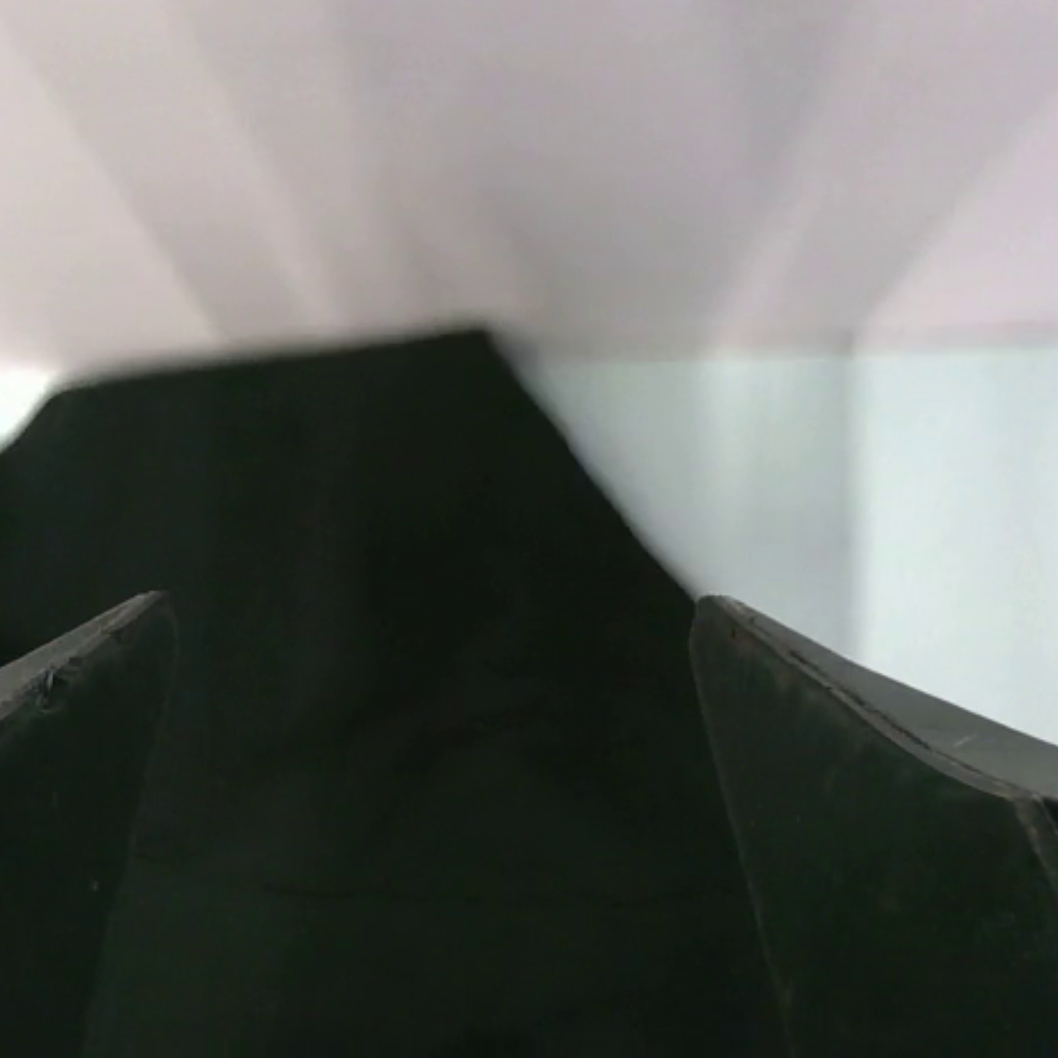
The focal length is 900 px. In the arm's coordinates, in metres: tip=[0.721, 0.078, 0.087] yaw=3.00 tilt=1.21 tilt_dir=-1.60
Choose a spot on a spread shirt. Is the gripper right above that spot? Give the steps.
Spread shirt: at (360, 646)
Going straight down, the gripper lands at: (501, 658)
Gap right in the image ≈ -0.034 m
Gap up in the image ≈ 0.004 m
Image right, in the arm's axes = (cos(yaw), sin(yaw)) = (cos(3.00), sin(3.00)) = (-0.990, 0.141)
Image up, in the arm's axes = (-sin(yaw), cos(yaw)) = (-0.141, -0.990)
Move = gap right × image right + gap up × image up = -0.034 × (-0.990, 0.141) + 0.004 × (-0.141, -0.990) = (0.033, -0.009) m
New position = tip + move = (0.721, 0.078) + (0.033, -0.009) = (0.754, 0.069) m
Distance to move = √(0.033² + (-0.009)²) = 0.034 m
Lined up (within 0.02 m)? 0.034 ≥ 0.02, so no
